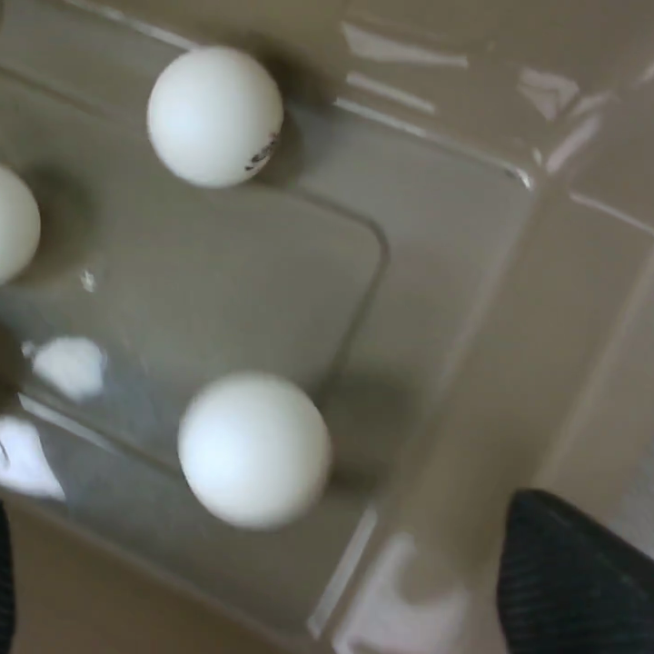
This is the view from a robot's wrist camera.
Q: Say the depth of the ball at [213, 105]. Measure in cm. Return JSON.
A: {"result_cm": 22.5}
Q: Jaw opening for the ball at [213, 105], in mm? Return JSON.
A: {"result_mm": 38}
